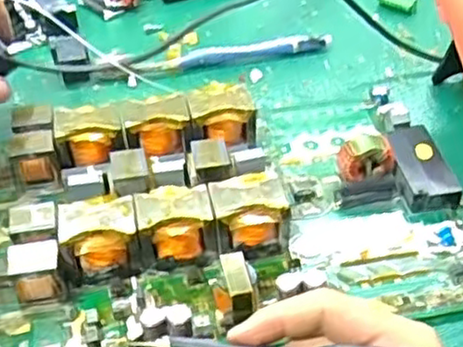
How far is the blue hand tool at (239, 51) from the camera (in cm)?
53.0
